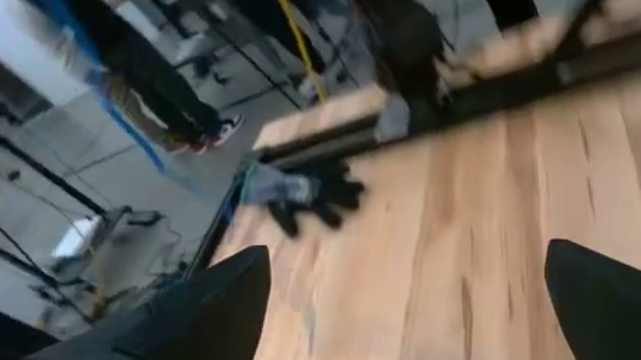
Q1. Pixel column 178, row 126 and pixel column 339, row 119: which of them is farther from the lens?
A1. pixel column 178, row 126

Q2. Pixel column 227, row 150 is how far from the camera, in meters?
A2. 2.91 meters

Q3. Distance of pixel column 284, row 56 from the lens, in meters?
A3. 3.08 meters

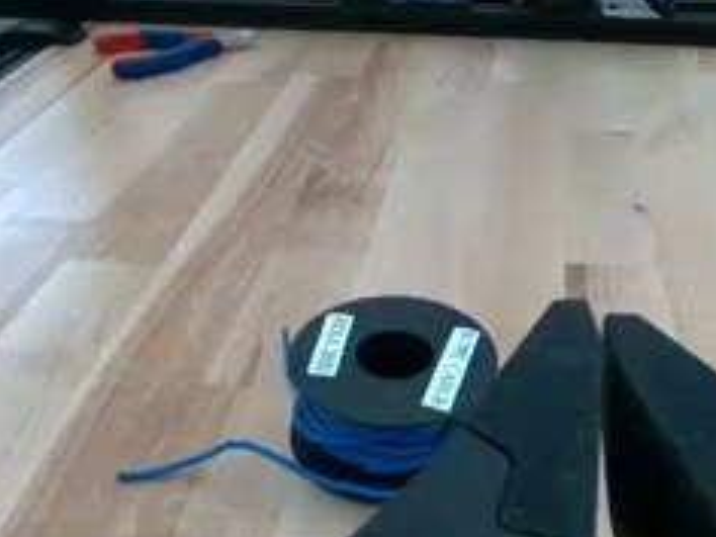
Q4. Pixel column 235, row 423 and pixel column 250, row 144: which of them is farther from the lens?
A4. pixel column 250, row 144

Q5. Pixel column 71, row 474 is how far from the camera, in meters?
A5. 0.34 meters

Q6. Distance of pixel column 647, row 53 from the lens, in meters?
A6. 0.67 meters

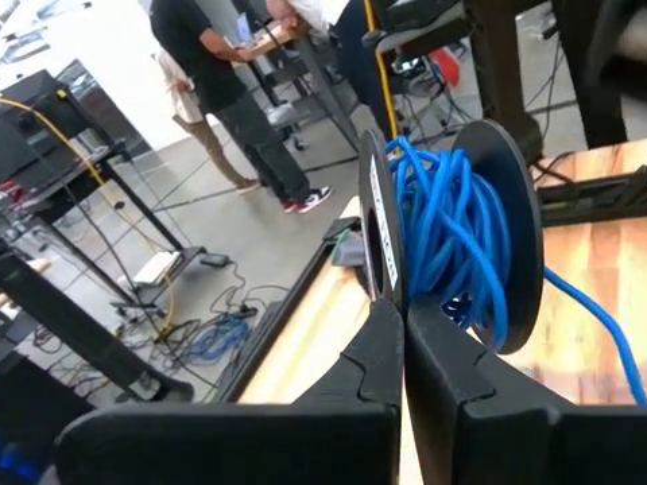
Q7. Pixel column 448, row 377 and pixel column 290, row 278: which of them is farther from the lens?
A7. pixel column 290, row 278

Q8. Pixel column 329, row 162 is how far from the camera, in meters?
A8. 3.42 meters

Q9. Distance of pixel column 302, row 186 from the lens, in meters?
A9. 3.09 meters

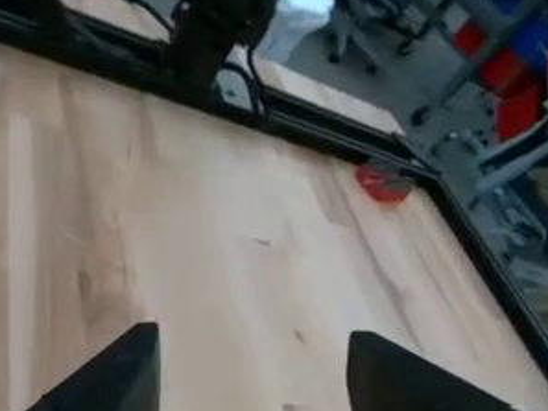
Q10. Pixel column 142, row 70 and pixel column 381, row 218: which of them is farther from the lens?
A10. pixel column 381, row 218

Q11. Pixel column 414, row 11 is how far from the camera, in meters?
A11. 4.26 meters

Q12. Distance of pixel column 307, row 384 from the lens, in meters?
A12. 0.41 meters

